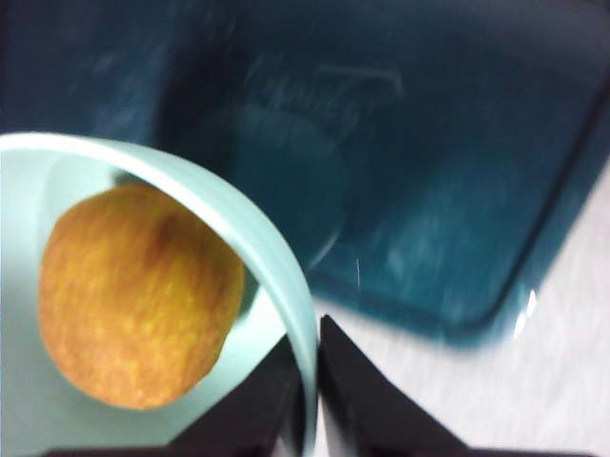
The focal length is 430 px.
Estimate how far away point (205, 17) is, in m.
0.175
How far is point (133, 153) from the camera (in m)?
0.091
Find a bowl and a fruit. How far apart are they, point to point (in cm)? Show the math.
Bowl: at (51, 170), depth ~ 11.7 cm
Fruit: at (140, 289), depth ~ 11.2 cm
Offset in the image plane ~ 4.1 cm
Depth offset = 11.7 - 11.2 = 0.5 cm
Straight-line distance = sqrt(offset in the image plane**2 + depth offset**2) = sqrt(4.1**2 + 0.5**2) = 4.1 cm
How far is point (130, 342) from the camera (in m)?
0.113
